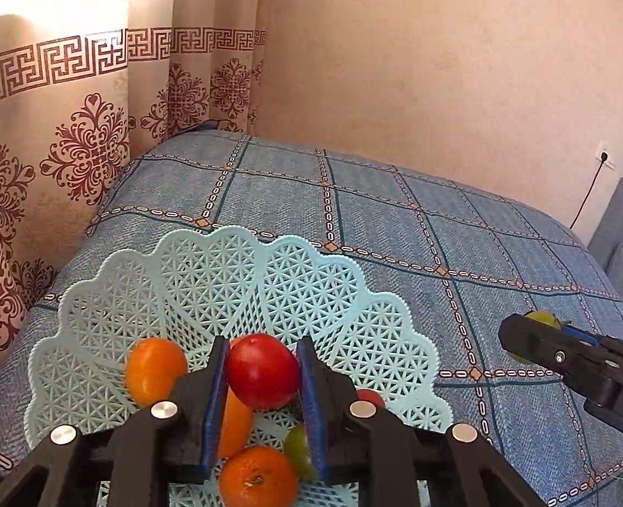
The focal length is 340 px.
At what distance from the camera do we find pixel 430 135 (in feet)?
3.606

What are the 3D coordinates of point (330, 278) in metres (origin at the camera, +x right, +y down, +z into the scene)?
(0.013, 0.017, 0.228)

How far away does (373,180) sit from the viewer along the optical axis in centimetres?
48.4

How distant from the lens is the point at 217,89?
27.00 inches

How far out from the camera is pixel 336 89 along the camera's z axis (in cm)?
102.9

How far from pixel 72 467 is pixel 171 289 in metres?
0.169

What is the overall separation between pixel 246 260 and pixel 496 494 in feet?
0.668

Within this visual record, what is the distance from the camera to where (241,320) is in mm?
223

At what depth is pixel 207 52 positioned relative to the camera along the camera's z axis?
500 mm

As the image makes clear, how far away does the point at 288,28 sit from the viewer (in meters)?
0.908

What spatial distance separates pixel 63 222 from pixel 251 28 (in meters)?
0.578

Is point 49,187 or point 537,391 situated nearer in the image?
point 537,391

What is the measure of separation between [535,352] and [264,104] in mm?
1117

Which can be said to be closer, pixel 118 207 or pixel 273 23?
pixel 118 207

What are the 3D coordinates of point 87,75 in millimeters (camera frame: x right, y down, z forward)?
(-220, -187, 252)

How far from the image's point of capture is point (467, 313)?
303 mm

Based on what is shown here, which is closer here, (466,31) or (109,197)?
(109,197)

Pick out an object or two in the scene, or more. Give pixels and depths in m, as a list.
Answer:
- pale blue lattice basket (210, 282): 0.220 m
- red tomato (262, 370): 0.099 m
- greenish fruit (298, 446): 0.145 m
